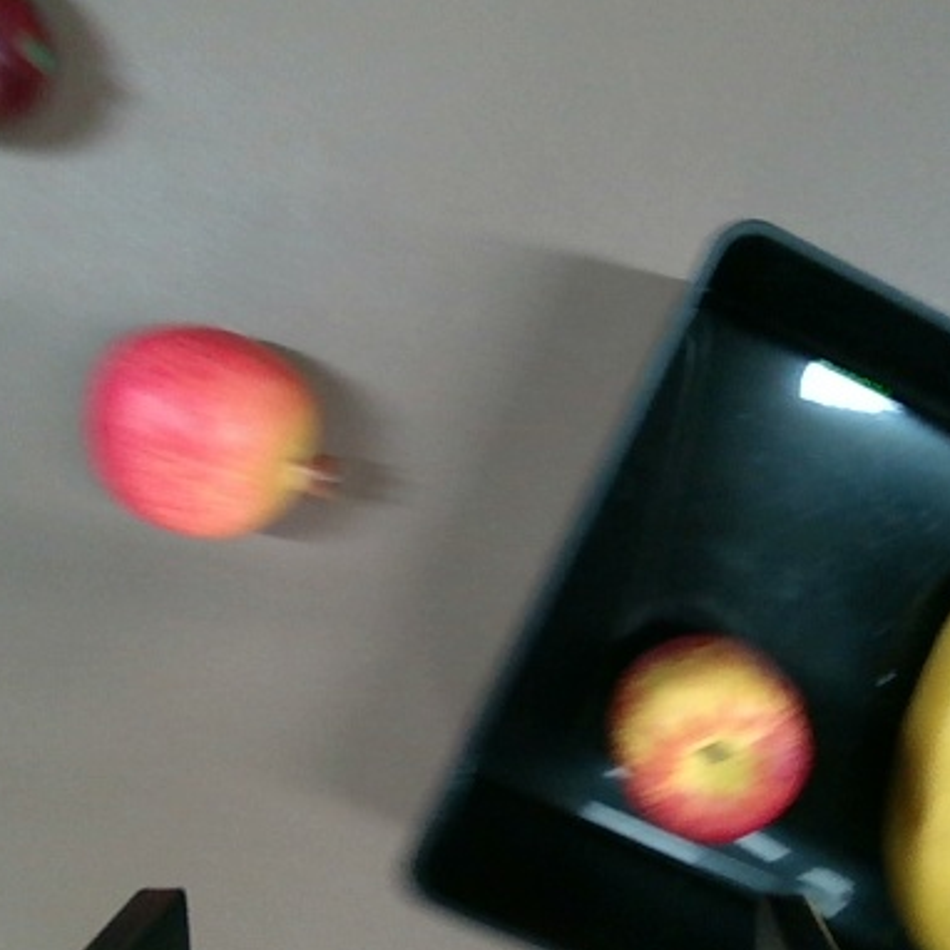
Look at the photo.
> If the camera were level and pointing due south, would the apple at 710,729 be toward the west or east?
west
> If the camera pans left, will the apple at 710,729 drift toward the middle of the frame?
no
